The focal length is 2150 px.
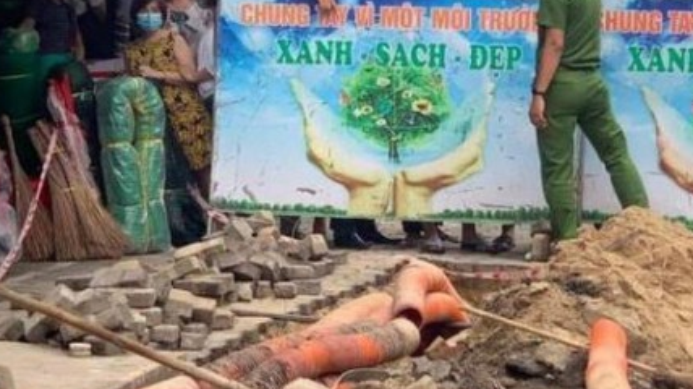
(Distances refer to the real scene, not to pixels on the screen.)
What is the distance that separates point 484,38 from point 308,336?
15.9 ft

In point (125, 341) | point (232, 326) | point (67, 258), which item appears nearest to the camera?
point (125, 341)

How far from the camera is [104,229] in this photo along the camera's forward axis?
42.6ft

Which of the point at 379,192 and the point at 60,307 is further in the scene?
the point at 379,192

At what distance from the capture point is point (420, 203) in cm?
1379

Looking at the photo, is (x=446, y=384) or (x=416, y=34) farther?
(x=416, y=34)

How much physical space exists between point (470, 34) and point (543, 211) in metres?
1.22

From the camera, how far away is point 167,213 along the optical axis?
1402 cm

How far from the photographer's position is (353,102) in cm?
1376

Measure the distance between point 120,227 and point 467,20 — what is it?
255cm

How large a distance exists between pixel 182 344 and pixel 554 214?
3.98 meters

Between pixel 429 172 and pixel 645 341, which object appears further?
pixel 429 172

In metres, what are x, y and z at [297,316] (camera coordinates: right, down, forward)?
(-0.25, 0.63, 10.98)

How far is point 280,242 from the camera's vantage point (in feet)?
41.0

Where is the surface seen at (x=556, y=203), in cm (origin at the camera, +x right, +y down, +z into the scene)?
(130, 5, 1324)

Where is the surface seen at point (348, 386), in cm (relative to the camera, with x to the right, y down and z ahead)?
(1, 78, 876)

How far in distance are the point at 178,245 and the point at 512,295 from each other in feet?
13.3

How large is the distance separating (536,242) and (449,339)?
3.05 m

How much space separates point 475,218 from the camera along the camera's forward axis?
542 inches

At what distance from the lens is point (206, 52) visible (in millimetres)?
14146

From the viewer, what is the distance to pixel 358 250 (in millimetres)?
14131

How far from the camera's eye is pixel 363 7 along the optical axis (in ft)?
44.9

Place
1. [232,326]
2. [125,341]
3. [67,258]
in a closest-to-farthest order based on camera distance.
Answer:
[125,341], [232,326], [67,258]
